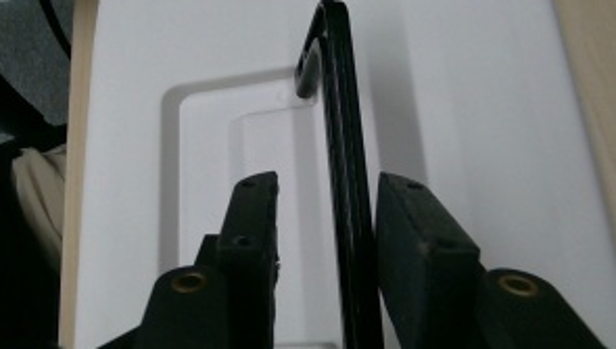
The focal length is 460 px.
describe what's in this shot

Two black gripper fingers are positioned on either side of a long black handle on a white panel, with light wood-coloured edges to the left and right.

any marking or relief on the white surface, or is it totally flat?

It has a recessed outline with rounded corners on its left side.

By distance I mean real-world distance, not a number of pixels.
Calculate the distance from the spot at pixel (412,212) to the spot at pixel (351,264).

About 0.6 inches.

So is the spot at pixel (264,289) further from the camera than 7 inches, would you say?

No.

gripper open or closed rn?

It's open, with a gap between the two fingers.

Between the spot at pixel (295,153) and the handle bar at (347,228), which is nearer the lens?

The handle bar at (347,228).

